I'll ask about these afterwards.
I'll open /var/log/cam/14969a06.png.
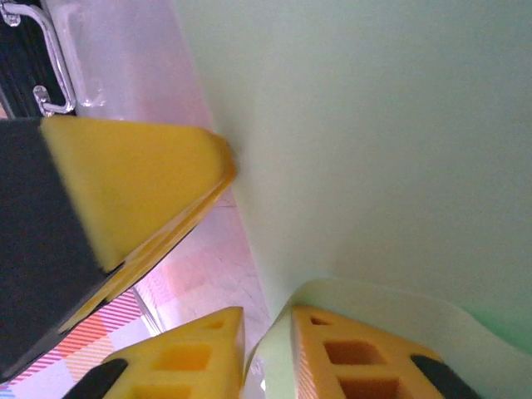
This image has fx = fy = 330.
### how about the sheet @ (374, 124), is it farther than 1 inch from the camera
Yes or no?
Yes.

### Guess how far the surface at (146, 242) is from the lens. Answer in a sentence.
I'd estimate 2.9 inches.

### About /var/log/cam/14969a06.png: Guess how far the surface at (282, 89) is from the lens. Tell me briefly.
Looks like 3.0 inches.

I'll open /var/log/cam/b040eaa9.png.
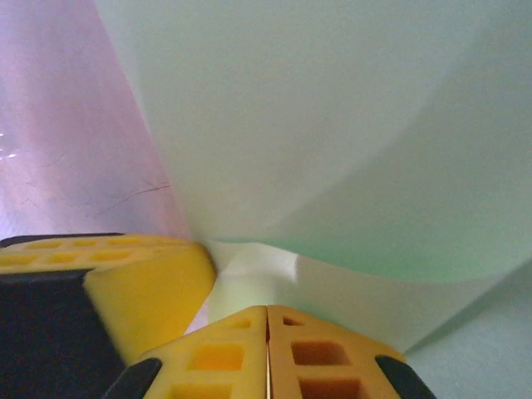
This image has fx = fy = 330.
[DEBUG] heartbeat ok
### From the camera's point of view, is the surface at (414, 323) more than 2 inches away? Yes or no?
Yes.

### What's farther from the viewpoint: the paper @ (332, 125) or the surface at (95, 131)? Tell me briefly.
Looks like the surface at (95, 131).

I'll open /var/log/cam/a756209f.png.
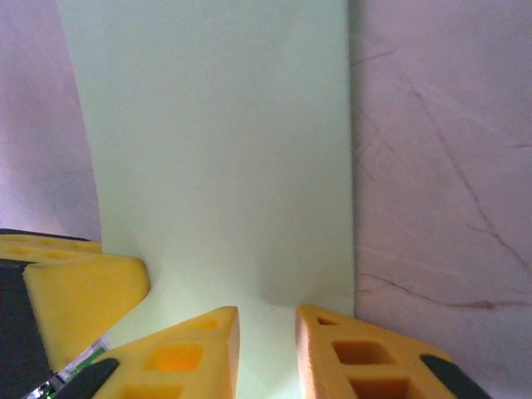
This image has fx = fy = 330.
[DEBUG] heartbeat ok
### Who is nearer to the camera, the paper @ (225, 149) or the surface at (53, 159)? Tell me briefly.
The paper @ (225, 149).

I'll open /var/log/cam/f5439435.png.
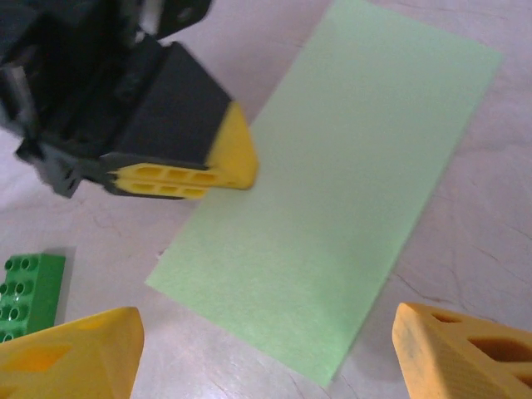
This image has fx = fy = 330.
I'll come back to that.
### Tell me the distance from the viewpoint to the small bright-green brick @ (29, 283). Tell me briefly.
Depth: 8.5 inches.

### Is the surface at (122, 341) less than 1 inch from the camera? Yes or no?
No.

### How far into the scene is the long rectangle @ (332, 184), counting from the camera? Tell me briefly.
Close to 7.0 inches.

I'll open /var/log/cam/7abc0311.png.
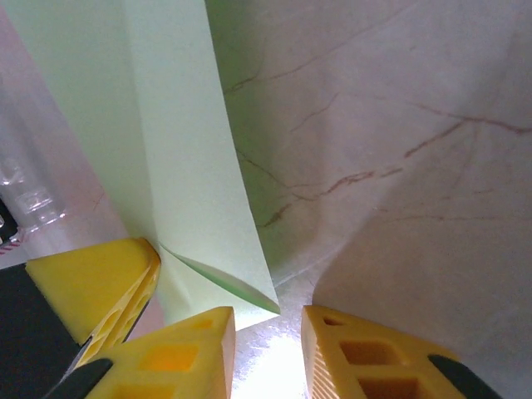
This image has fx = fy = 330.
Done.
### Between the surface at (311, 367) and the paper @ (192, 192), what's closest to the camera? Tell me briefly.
Going with the surface at (311, 367).

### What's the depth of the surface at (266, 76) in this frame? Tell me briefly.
Looks like 2.4 inches.

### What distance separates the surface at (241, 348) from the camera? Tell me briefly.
Estimated at 5.5 inches.

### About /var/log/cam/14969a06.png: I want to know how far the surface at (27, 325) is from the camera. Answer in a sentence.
The surface at (27, 325) sits about 2.7 inches away.

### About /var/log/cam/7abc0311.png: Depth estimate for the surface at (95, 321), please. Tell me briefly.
4.4 inches from the camera.

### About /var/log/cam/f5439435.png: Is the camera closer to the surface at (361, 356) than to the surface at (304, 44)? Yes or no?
Yes.

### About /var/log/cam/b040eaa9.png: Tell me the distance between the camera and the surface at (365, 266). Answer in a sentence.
I'd say 2.9 inches.

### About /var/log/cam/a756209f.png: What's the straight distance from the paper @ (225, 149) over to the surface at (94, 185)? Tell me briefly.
Straight line: 3.2 inches.

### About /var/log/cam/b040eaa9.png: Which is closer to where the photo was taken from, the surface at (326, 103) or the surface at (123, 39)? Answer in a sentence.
The surface at (326, 103) is the nearer one.

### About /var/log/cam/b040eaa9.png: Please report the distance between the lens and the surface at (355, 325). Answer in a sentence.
It's about 3.3 inches away.

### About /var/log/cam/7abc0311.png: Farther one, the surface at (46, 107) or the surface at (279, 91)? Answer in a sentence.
The surface at (46, 107) lies farther out.

